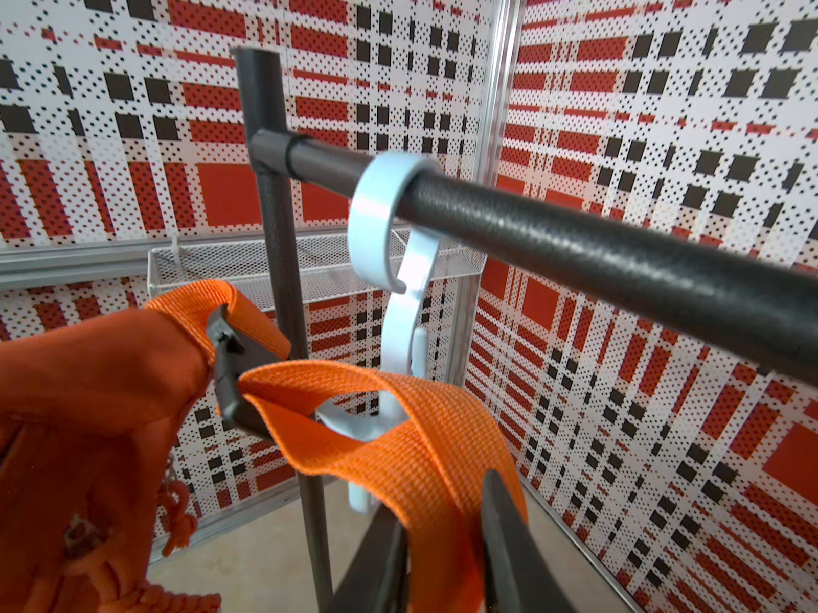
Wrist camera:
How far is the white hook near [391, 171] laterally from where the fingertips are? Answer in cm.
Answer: I'd say 1.5 centimeters left.
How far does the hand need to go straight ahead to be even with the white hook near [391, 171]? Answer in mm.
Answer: That'd be 48 millimeters.
